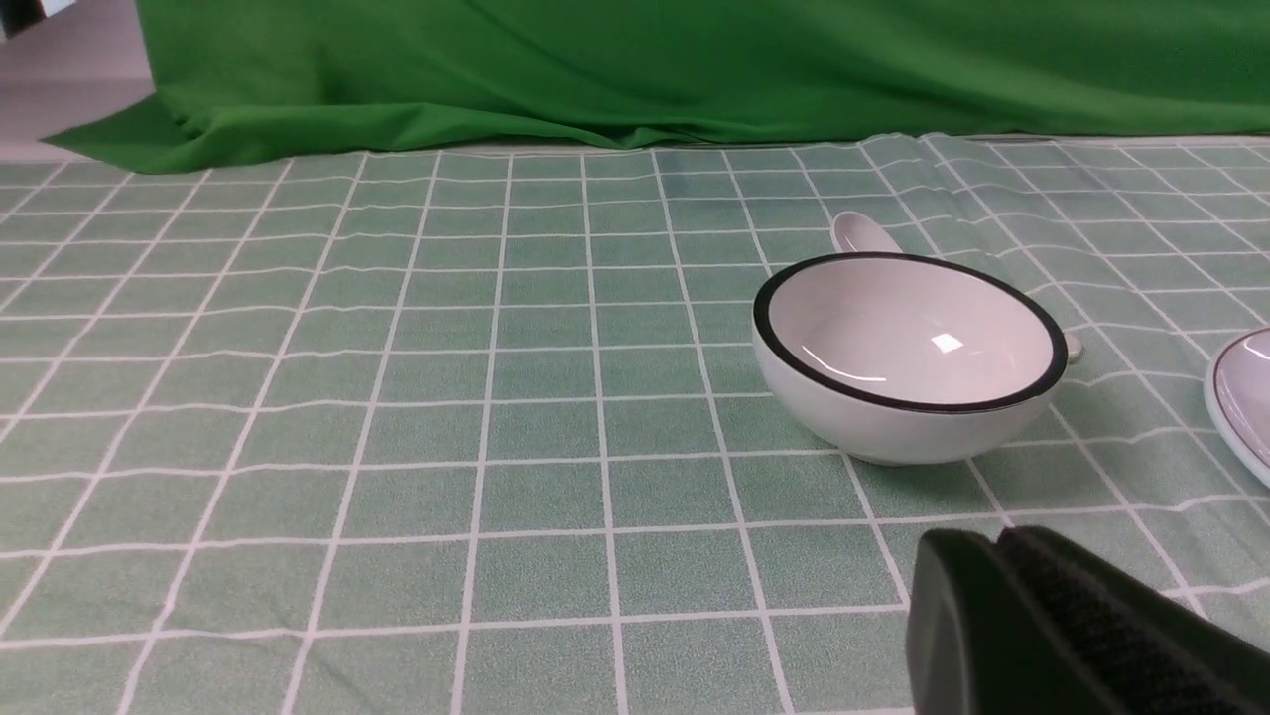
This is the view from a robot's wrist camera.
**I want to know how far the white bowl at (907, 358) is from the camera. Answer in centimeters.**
36.7 centimeters.

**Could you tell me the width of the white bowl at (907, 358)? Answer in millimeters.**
About 103 millimeters across.

